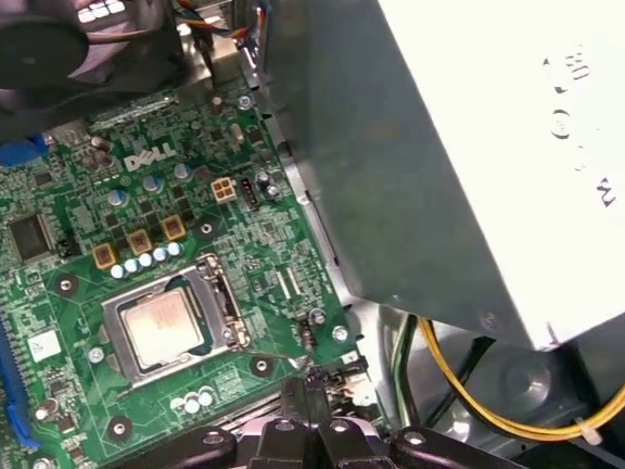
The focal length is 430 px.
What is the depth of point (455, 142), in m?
0.09
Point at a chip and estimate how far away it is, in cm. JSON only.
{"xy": [32, 240], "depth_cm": 21.3}
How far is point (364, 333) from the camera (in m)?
0.23
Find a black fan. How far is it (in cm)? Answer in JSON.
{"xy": [20, 70], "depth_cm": 13.1}
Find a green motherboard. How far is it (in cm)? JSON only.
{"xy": [160, 289], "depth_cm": 21.1}
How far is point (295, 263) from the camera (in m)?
0.23
